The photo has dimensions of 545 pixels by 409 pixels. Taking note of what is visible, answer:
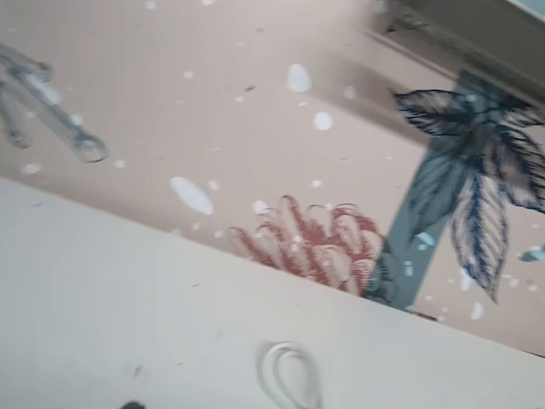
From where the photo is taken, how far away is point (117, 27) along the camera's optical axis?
1.710ft

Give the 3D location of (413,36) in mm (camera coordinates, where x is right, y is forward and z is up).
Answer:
(185, 510, 204)

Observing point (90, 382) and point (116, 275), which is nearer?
point (90, 382)

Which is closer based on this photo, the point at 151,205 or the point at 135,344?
the point at 135,344

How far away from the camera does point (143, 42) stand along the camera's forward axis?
52.6cm

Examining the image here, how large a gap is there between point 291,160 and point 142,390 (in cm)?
30.9

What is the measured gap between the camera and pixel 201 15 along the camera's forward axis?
512mm

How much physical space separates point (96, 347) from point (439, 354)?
0.41 meters

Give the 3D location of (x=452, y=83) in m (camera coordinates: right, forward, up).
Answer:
(0.247, 0.529, 0.155)

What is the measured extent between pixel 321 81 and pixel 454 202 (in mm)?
262

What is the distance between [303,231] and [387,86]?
22.5 cm

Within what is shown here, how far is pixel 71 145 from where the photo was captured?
57.4cm

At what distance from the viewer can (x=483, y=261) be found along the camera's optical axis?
0.62 meters

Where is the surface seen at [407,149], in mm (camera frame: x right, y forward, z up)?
(194, 565, 73)

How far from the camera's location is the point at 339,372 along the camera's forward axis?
1.532ft

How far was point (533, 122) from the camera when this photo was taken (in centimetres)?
54.2

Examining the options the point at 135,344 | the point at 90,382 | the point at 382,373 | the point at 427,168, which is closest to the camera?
the point at 90,382

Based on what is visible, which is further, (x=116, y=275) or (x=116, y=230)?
(x=116, y=230)

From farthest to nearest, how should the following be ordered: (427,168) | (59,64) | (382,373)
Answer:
(427,168), (59,64), (382,373)

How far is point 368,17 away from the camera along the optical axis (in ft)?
1.66

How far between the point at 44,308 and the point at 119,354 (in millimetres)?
80

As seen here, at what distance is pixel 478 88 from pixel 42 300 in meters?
0.55

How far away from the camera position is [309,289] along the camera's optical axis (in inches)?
22.97
